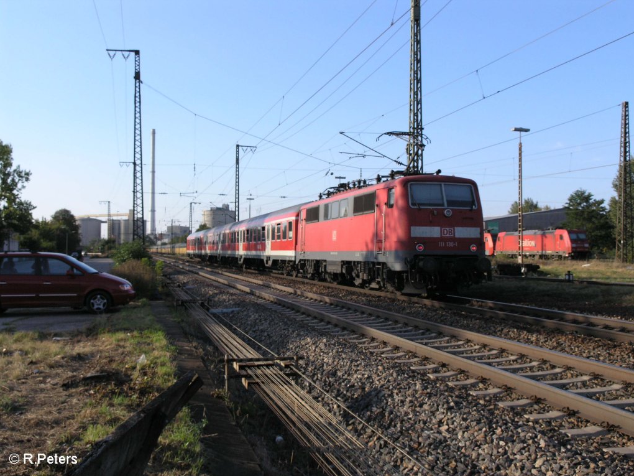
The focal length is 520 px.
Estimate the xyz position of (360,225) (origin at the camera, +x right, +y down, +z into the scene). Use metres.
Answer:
(1.33, -0.38, 16.06)

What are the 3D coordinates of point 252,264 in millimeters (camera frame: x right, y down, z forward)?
(-4296, 1789, 34848)

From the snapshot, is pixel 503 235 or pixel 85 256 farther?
pixel 85 256

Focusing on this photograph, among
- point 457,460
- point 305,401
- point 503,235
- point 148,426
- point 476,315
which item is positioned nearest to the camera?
point 148,426

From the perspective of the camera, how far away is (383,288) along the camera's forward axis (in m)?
16.5

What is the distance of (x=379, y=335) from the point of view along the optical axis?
903cm

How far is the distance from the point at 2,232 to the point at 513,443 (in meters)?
53.8

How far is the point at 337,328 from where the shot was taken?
10.6 meters

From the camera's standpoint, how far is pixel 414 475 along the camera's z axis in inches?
164

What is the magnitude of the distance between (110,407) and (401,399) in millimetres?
2969

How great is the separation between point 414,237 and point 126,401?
9.61 meters

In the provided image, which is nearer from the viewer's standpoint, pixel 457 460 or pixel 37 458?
pixel 37 458

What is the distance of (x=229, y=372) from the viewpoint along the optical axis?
7492mm

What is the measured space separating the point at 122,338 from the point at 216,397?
10.9 ft

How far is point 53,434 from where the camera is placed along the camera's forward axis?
13.7ft

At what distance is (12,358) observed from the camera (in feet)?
22.3

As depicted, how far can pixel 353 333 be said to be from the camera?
9928 millimetres

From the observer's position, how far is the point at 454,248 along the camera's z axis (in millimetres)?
13792

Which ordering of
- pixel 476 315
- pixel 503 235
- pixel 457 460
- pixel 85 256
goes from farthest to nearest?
pixel 85 256 > pixel 503 235 > pixel 476 315 > pixel 457 460

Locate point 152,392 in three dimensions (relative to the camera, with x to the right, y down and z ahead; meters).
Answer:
(-1.70, 1.60, 5.39)

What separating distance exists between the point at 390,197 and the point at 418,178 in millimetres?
887

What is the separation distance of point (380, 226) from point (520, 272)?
1212cm

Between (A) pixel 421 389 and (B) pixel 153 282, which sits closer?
(A) pixel 421 389
